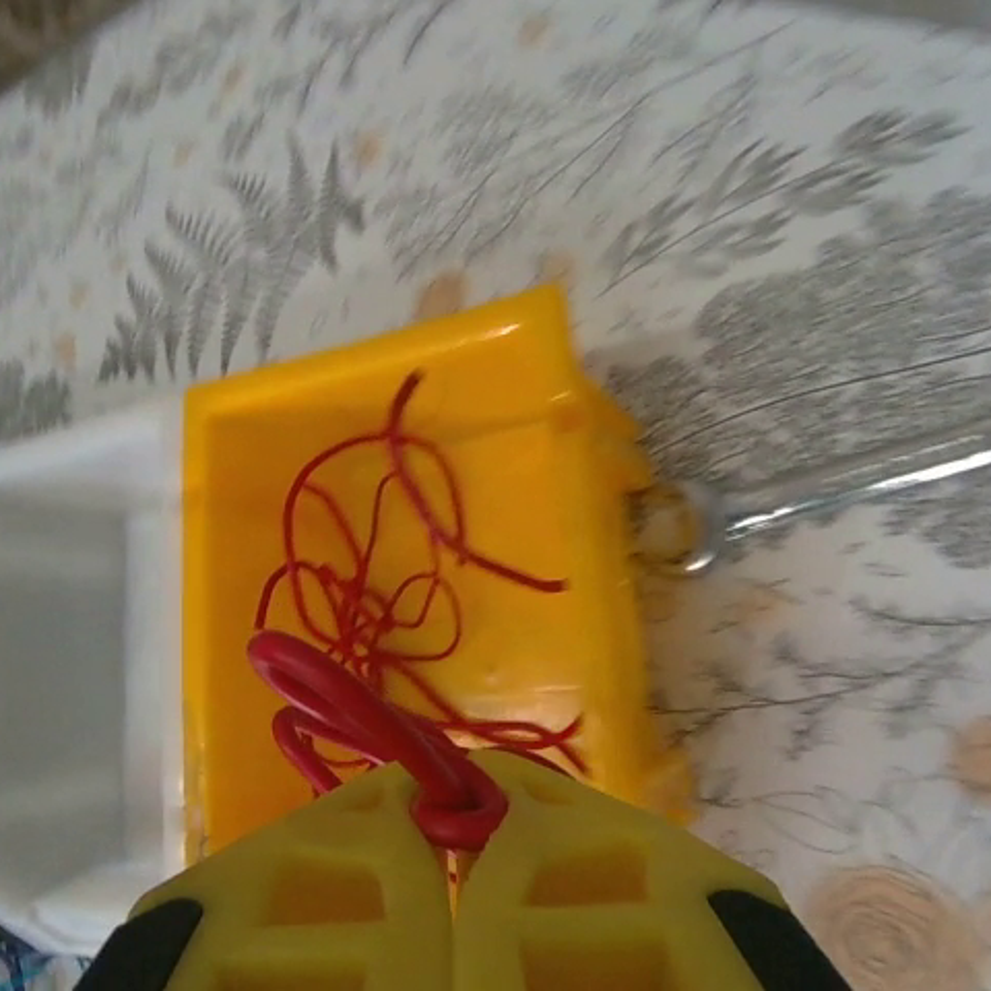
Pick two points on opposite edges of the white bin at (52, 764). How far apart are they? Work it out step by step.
Physical span ≈ 18.4 cm
Edge pixels: (50, 434), (50, 950)
Span in pixels = 950 − 434 = 516 px
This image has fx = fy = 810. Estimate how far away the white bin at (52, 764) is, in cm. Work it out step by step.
Distance = focal length × physical span / span in pixels = 810 × 18.4 / 516 = 28.9 cm
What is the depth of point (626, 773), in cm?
16.9
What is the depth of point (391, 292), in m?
0.311
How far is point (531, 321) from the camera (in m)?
0.194
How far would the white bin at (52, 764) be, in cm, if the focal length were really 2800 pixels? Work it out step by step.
Distance = focal length × physical span / span in pixels = 2800 × 18.4 / 516 = 99.8 cm
